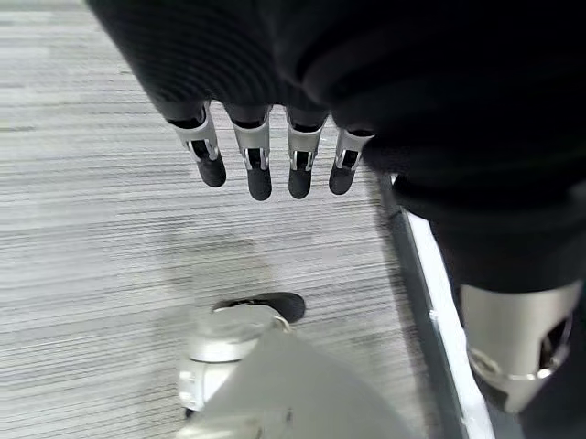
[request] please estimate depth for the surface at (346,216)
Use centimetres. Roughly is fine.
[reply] 63cm
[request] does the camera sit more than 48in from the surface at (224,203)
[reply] No
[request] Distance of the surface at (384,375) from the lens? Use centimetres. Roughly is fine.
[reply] 56cm
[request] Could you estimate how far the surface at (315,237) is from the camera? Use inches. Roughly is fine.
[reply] 24in
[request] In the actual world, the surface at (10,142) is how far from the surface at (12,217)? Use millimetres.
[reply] 144mm
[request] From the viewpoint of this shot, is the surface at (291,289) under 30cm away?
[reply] No
